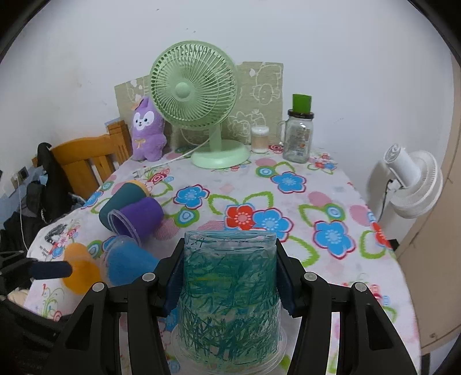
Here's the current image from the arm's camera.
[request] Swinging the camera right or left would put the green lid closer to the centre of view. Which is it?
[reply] Right
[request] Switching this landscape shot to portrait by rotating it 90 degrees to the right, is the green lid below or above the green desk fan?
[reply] Below
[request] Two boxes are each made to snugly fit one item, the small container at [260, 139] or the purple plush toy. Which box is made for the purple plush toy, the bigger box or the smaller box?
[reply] The bigger box
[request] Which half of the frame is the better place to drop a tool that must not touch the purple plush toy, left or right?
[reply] Right
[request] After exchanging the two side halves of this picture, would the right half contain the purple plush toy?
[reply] Yes
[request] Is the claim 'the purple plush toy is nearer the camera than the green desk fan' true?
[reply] No
